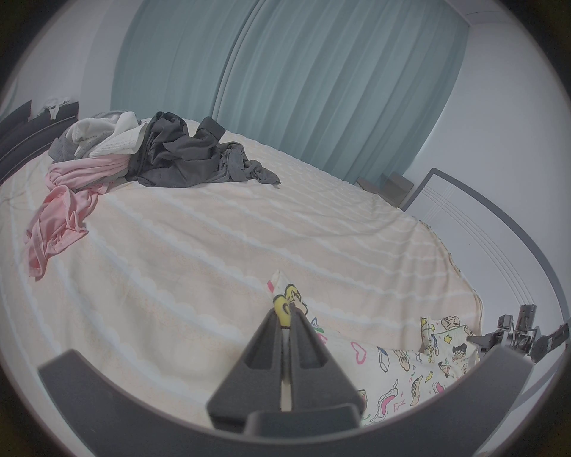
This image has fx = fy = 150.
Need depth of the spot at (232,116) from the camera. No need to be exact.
~104 centimeters.
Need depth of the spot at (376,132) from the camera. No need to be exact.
~104 centimeters.
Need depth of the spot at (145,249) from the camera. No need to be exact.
~17 centimeters.
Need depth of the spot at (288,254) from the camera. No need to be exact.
~28 centimeters.
